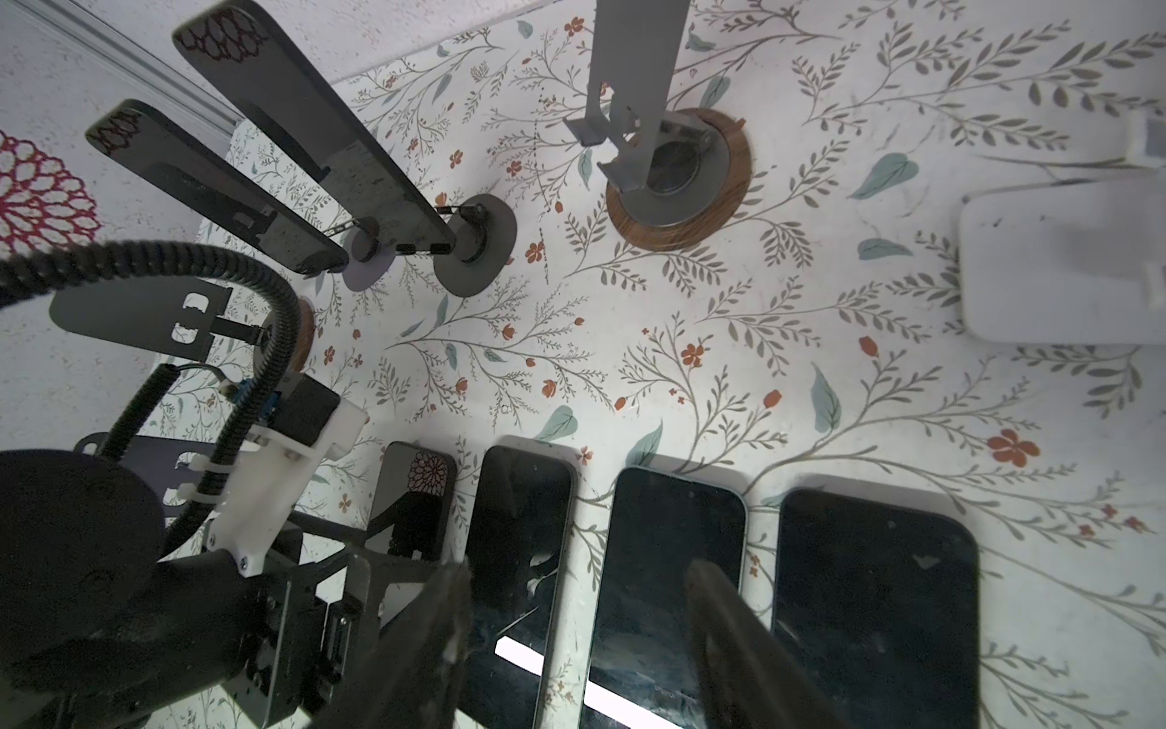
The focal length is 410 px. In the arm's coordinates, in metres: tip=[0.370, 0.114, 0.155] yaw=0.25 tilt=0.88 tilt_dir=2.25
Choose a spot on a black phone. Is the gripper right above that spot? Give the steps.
Black phone: at (876, 583)
Going straight down, the gripper lands at: (691, 535)
Offset right in the image ≈ 0.076 m
Offset up in the image ≈ -0.015 m
Image right, in the arm's axes = (cos(yaw), sin(yaw)) = (cos(0.25), sin(0.25)) = (0.969, 0.247)
Image up, in the arm's axes = (-sin(yaw), cos(yaw)) = (-0.247, 0.969)
Move = offset right × image right + offset up × image up = 0.076 × (0.969, 0.247) + (-0.015) × (-0.247, 0.969) = (0.077, 0.004) m
Target = tip + move = (0.370, 0.114) + (0.077, 0.004) = (0.447, 0.118) m
Length of the move = √(0.077² + 0.004²) = 0.077 m
Lined up (within 0.02 m)? 0.077 ≥ 0.02, so no
